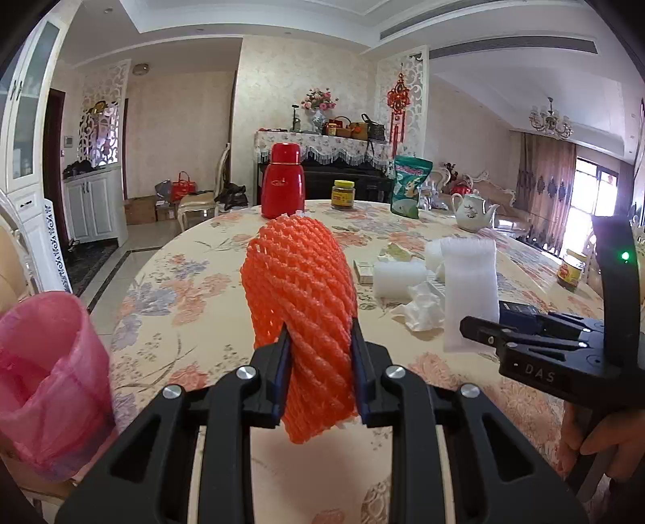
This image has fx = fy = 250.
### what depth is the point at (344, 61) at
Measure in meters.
2.376m

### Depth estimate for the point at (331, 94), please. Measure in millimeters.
2421mm

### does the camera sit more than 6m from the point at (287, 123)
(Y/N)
N

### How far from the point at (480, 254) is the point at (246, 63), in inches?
121.2in

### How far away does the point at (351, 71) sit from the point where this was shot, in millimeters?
2465mm

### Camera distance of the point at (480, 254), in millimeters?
185mm

